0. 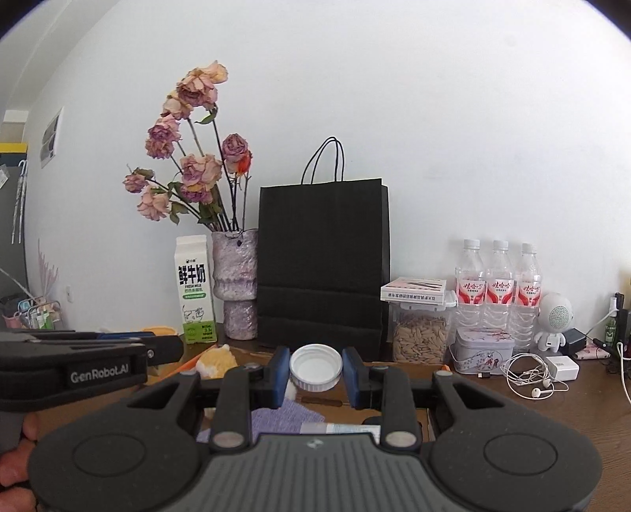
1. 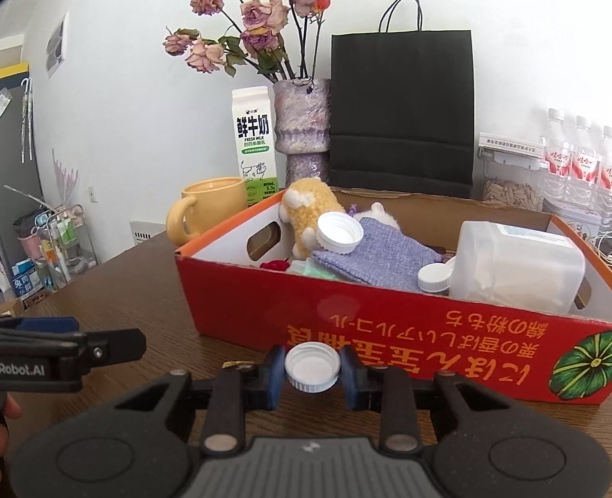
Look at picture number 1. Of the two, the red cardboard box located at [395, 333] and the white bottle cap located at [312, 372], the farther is the red cardboard box.
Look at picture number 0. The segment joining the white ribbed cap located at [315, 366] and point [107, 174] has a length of 1.26 metres.
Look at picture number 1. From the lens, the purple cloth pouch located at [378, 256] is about 0.27 metres away.
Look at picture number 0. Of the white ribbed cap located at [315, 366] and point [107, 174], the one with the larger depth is point [107, 174].
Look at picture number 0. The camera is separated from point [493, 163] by 0.48 metres.
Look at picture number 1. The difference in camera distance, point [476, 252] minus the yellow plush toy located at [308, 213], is -0.14 metres.
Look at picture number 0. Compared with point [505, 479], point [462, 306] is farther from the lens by 0.47 metres.
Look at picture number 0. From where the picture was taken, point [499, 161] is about 0.48 metres away.
